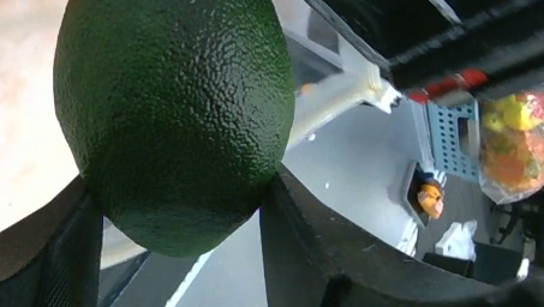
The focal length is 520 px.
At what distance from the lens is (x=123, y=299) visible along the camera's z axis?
40.6cm

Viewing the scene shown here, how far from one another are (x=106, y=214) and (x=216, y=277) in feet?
1.325

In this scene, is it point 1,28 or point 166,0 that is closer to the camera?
point 166,0

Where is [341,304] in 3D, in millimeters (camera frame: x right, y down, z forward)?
(9, 20, 73)

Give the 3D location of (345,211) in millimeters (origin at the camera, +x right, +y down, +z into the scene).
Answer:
(94, 77, 732)

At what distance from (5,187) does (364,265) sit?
29.3 cm

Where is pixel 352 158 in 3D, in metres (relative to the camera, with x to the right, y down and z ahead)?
(0.105, 0.006, 0.729)

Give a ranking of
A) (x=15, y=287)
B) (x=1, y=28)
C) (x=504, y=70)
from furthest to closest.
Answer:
(x=1, y=28) → (x=504, y=70) → (x=15, y=287)

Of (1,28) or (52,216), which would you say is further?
(1,28)

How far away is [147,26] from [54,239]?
43mm

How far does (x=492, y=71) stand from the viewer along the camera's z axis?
0.144m

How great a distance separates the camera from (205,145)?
0.350 ft

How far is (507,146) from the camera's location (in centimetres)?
91.3

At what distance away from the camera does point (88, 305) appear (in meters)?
0.112

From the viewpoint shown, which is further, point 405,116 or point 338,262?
point 405,116

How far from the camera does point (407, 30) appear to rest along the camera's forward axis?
145 millimetres

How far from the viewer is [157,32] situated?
3.86 inches

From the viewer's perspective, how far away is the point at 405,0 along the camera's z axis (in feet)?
0.470

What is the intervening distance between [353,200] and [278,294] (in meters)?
0.640

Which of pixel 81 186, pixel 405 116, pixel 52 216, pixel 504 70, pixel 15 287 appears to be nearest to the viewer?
pixel 15 287

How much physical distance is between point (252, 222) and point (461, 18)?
1.400 feet

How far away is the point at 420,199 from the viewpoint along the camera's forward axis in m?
0.923
